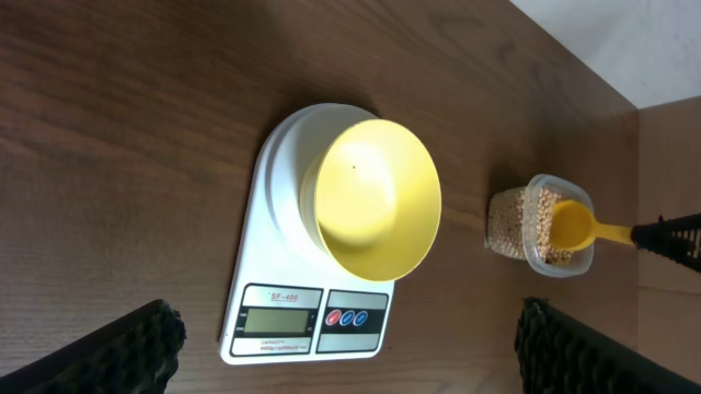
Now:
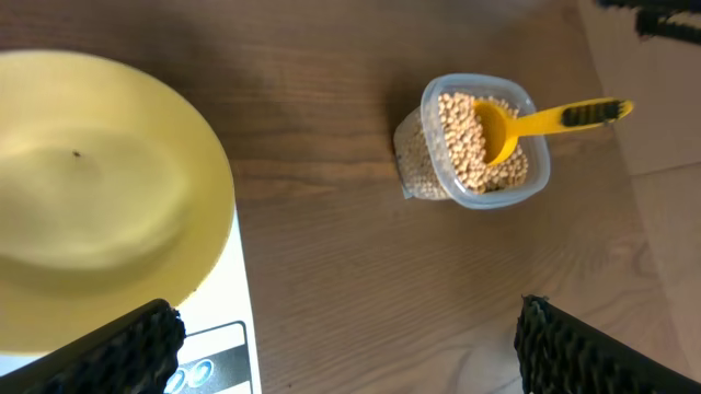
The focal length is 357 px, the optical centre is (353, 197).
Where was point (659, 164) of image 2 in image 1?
[667, 285]
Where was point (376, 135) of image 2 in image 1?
[479, 196]
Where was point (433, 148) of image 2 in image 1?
[524, 221]
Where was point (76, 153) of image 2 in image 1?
[354, 166]
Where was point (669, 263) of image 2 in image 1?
hidden
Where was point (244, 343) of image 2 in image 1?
[385, 309]
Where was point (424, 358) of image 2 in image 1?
[465, 365]
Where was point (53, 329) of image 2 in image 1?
[348, 265]
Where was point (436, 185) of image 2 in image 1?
[515, 246]
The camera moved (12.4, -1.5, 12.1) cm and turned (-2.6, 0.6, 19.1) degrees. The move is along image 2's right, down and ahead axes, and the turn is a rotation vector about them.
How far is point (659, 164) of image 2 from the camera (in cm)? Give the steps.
Same point in image 1: (667, 285)
Lens distortion: small
Without the rotation = (667, 285) rotated by (2.6, -0.6, -19.1) degrees = (668, 162)
Disparity in x = 668 - 659 = 9 px, too small to triangulate
Depth ≈ 65.0 cm
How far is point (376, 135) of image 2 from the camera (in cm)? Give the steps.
Same point in image 1: (479, 196)
Lens distortion: small
Without the rotation = (479, 196) rotated by (2.6, -0.6, -19.1) degrees = (465, 140)
Disparity in x = 465 - 376 = 89 px
Pixels from centre = 465 - 353 = 112 px
Depth = (focal length × move right - pixels from centre × move ahead) / disparity = (357 × 12.4 - 112 × 12.1) / 89 = (4426.8 - 1355.2) / 89 = 3071.6 / 89 = 34.5 cm
